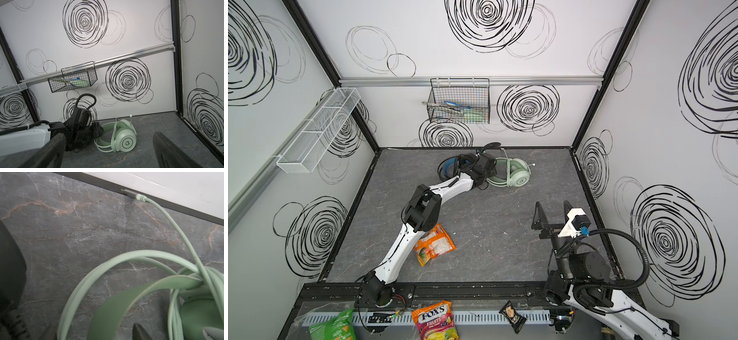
Please state the horizontal and vertical adjustment that aligns the gripper's axis with the plug at <130, 195>. Answer: right by 6.2cm, up by 5.5cm
What depth would a depth sensor at the camera report for the plug at <130, 195>? Answer: about 24.0cm
